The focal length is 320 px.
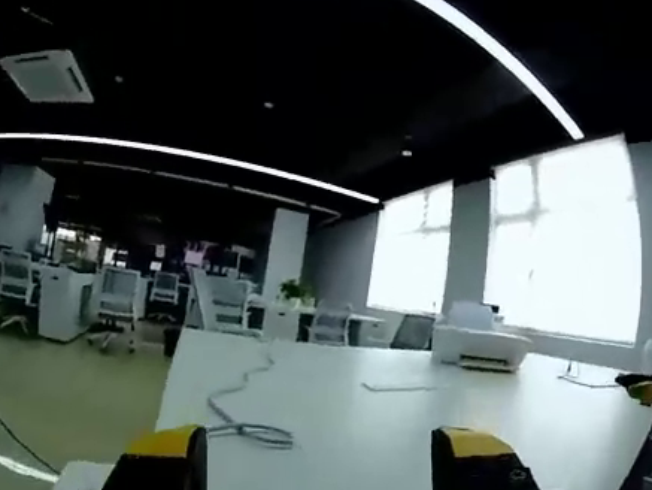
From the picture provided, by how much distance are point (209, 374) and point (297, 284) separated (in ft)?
11.127

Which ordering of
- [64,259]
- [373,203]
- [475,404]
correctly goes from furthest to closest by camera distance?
[373,203]
[64,259]
[475,404]

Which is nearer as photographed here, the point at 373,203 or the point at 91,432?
the point at 91,432

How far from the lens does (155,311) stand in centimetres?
461.3

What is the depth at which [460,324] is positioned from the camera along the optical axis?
1.392m

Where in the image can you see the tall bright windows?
[561,241]

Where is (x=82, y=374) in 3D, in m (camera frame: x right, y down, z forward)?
(-1.968, 0.970, 1.796)

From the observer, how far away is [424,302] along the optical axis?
3835 millimetres

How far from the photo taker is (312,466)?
0.941ft

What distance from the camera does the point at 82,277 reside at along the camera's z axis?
2.724 meters

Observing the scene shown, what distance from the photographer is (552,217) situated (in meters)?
2.432

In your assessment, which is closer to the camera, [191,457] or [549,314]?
[191,457]

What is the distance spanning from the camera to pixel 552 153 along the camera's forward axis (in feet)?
8.018

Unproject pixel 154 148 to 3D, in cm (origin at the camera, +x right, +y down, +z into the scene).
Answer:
(-221.2, -133.1, 354.2)

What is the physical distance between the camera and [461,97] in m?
2.426

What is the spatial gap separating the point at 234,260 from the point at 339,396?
5.078m

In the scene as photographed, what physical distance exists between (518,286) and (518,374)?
1.963 m

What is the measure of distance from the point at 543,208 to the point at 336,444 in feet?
10.238
